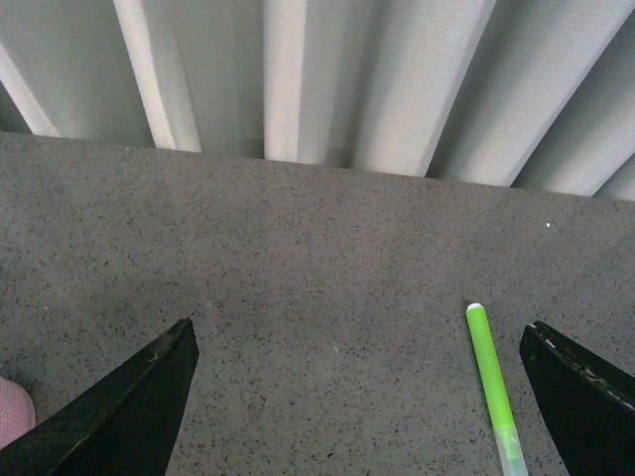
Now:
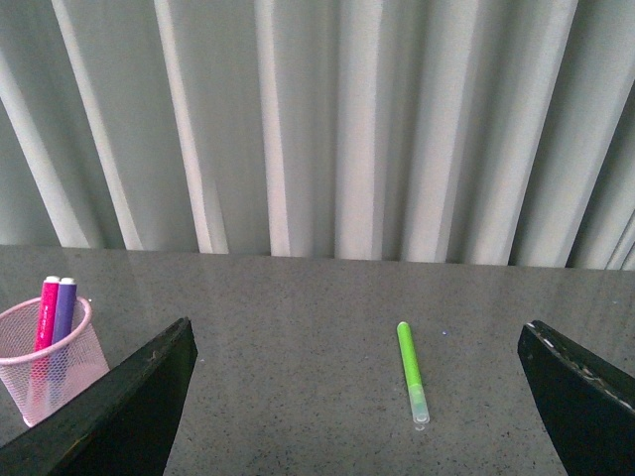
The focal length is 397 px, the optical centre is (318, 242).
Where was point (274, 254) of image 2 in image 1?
[271, 158]
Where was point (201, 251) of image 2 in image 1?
[158, 145]
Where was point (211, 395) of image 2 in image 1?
[201, 438]
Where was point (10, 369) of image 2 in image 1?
out of view
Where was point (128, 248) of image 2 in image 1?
[36, 133]
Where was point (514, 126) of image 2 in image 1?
out of view
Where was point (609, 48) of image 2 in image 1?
out of view
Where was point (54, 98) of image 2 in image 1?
out of view
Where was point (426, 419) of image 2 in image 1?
out of view
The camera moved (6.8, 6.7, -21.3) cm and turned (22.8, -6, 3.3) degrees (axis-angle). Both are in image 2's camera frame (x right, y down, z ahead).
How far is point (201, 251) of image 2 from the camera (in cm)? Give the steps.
Same point in image 1: (158, 145)
Lens distortion: small
With the camera's turn undone = (158, 145) rotated by (-22.8, 6, -3.3) degrees = (206, 314)
Parallax in y = 314 − 251 = 63 px
Pixels from centre = 314 − 242 = 72 px
Depth = (focal length × move down − pixels from centre × move ahead) ÷ parallax = (397 × 6.7 − 72 × (-21.3)) ÷ 63 = (2659.9 − (-1533.6)) ÷ 63 = 4193.5 ÷ 63 = 66.6 cm
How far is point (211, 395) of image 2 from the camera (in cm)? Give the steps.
Same point in image 1: (201, 438)
Lens distortion: small
With the camera's turn undone = (201, 438) rotated by (-22.8, 6, -3.3) degrees = (232, 697)
Parallax in y = 697 − 395 = 302 px
Pixels from centre = 697 − 242 = 455 px
Depth = (focal length × move down − pixels from centre × move ahead) ÷ parallax = (397 × 6.7 − 455 × (-21.3)) ÷ 302 = (2659.9 − (-9691.5)) ÷ 302 = 12351.4 ÷ 302 = 40.9 cm
